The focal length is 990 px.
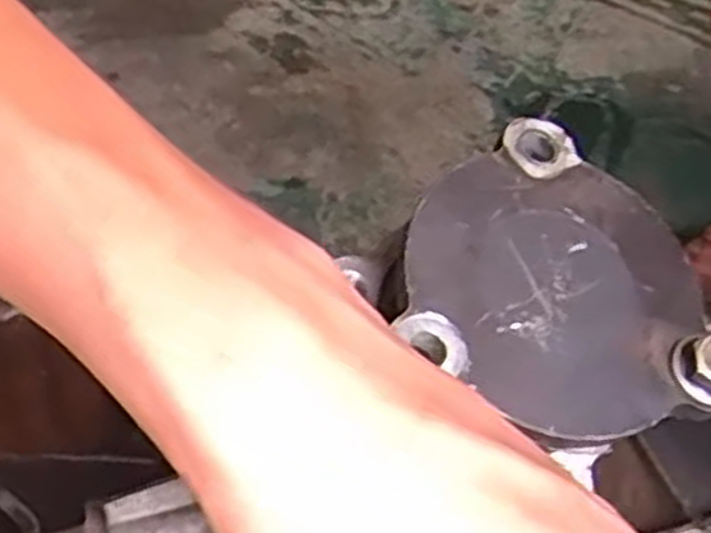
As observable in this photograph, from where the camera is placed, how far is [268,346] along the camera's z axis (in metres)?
0.171

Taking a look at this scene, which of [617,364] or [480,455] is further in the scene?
[617,364]

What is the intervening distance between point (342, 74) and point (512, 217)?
21.80 inches

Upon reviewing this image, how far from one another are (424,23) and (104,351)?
723 mm

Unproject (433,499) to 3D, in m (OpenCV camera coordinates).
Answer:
(0.013, 0.039, 0.167)

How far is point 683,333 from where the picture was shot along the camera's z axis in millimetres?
238

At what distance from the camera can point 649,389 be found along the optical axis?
0.228m

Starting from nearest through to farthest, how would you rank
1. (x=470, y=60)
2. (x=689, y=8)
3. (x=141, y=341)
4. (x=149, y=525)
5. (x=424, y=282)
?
(x=141, y=341)
(x=424, y=282)
(x=149, y=525)
(x=470, y=60)
(x=689, y=8)

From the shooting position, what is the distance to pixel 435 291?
0.735 feet

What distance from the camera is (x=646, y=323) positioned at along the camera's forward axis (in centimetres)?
23.6

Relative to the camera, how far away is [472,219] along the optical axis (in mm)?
235

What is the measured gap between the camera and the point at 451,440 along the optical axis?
174 mm

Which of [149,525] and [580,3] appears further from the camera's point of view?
[580,3]

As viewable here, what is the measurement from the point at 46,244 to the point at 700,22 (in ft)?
2.763

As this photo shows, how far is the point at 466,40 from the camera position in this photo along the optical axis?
0.828 meters

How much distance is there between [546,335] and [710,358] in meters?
0.038

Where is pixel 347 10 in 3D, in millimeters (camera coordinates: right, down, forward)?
(-7, -221, 850)

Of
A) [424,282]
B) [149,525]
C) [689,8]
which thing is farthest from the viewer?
[689,8]

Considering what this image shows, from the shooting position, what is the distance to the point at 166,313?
6.61 inches

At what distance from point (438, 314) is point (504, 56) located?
641 millimetres

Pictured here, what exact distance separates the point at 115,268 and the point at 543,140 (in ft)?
0.423

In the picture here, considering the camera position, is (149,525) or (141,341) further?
(149,525)

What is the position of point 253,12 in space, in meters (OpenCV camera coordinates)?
(-0.088, -0.219, 0.849)
